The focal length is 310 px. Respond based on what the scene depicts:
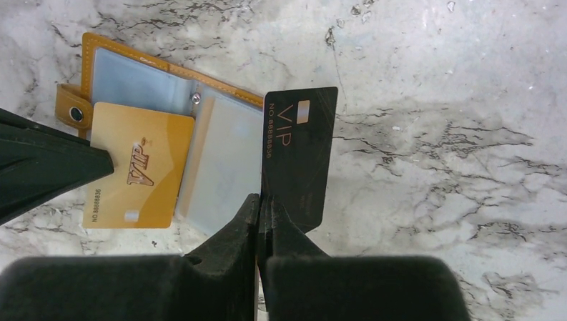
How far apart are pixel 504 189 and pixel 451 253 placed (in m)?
0.046

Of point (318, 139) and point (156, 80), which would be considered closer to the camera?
point (318, 139)

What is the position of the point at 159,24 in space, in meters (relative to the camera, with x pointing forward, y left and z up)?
(0.181, 0.074, 0.080)

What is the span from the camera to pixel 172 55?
0.185 metres

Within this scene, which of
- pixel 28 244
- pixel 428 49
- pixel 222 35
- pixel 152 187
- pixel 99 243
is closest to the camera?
pixel 428 49

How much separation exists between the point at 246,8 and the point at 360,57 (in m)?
0.066

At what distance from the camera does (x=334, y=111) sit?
16.8 cm

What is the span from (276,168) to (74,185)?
11.3 centimetres

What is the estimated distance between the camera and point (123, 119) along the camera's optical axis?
0.558ft

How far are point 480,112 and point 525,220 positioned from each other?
6.4 cm

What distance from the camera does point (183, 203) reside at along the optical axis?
213 mm

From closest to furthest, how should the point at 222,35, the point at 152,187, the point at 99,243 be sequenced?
1. the point at 222,35
2. the point at 152,187
3. the point at 99,243

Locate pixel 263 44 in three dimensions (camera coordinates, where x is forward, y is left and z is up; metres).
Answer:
(0.169, 0.011, 0.063)

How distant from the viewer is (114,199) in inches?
7.42

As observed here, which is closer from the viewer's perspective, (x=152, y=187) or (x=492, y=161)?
(x=492, y=161)

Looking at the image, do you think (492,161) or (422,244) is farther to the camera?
(422,244)

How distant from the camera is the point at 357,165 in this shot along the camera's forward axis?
177mm

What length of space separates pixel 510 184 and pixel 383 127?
70 millimetres

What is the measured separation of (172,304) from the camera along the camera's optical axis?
3.0cm

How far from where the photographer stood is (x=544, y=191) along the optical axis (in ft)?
0.512

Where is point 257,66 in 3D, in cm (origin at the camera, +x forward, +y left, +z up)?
(17.4, 1.5, 5.3)

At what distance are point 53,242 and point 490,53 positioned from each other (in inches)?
13.86

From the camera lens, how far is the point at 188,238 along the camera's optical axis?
0.229 metres
